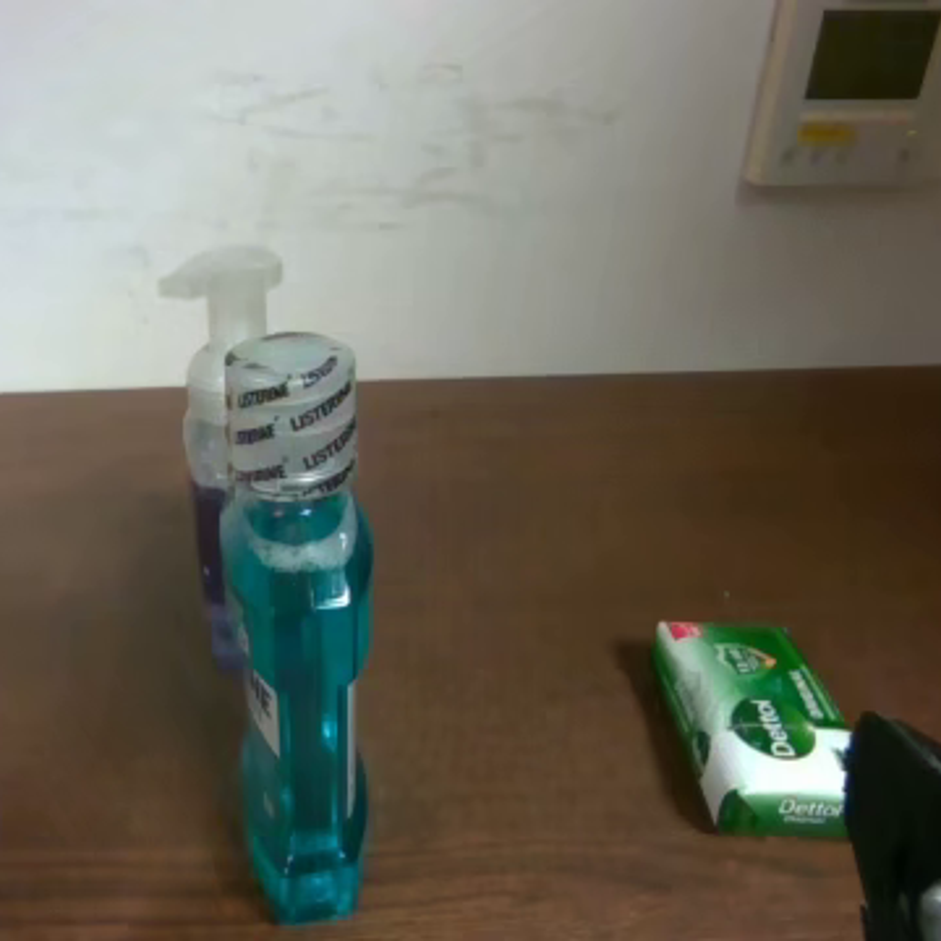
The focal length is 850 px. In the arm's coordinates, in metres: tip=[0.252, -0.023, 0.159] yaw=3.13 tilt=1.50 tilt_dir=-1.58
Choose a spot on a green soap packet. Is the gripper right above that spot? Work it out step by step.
Green soap packet: pixel (759, 720)
Where the gripper would land: below the picture
Gap right in the picture ~ 0.135 m
Gap up in the picture ~ 0.151 m
Picture right, in the arm's axes = (cos(yaw), sin(yaw)) = (cos(3.13), sin(3.13)) = (-1.000, 0.012)
Picture up, in the arm's axes = (-sin(yaw), cos(yaw)) = (-0.012, -1.000)
Move = gap right * picture right + gap up * picture up = 0.135 * (-1.000, 0.012) + 0.151 * (-0.012, -1.000) = (-0.137, -0.149) m
Goal = tip + move = (0.252, -0.023) + (-0.137, -0.149) = (0.115, -0.172) m
Distance to move = sqrt((-0.137)**2 + (-0.149)**2) = 0.202 m
Lined up (within 0.02 m)? 0.202 >= 0.02, so no
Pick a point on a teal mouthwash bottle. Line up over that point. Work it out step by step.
Teal mouthwash bottle: pixel (294, 524)
Where the gripper would land: below the picture
Gap right in the picture ~ -0.019 m
Gap up in the picture ~ 0.106 m
Picture right, in the arm's axes = (cos(yaw), sin(yaw)) = (cos(3.13), sin(3.13)) = (-1.000, 0.012)
Picture up, in the arm's axes = (-sin(yaw), cos(yaw)) = (-0.012, -1.000)
Move = gap right * picture right + gap up * picture up = -0.019 * (-1.000, 0.012) + 0.106 * (-0.012, -1.000) = (0.018, -0.106) m
Goal = tip + move = (0.252, -0.023) + (0.018, -0.106) = (0.270, -0.129) m
Distance to move = sqrt(0.018**2 + (-0.106)**2) = 0.108 m
Already lined up (within 0.02 m)? 0.108 >= 0.02, so no
